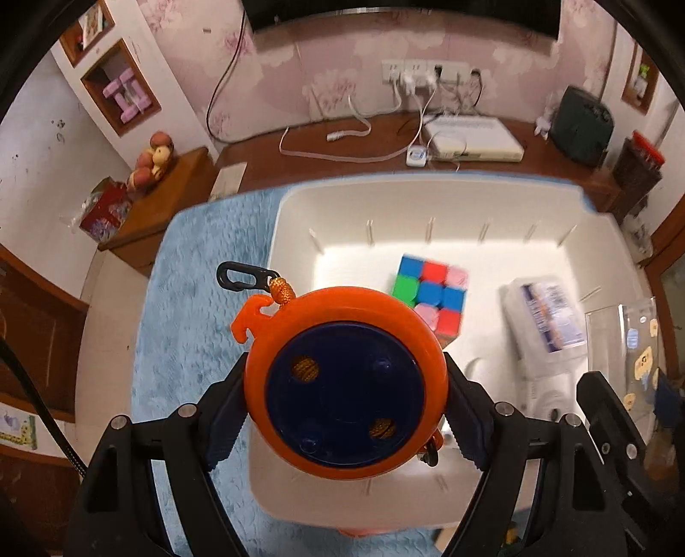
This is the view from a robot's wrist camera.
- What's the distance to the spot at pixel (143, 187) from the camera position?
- Approx. 706 mm
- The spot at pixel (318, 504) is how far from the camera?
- Approx. 132 mm
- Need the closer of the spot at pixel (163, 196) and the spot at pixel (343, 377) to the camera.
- The spot at pixel (343, 377)
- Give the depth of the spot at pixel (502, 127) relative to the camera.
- Approx. 709 mm
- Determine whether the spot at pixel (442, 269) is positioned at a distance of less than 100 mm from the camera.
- No
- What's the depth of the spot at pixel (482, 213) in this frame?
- Approx. 216 mm
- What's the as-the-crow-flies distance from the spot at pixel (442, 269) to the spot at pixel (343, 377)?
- Approx. 136 mm
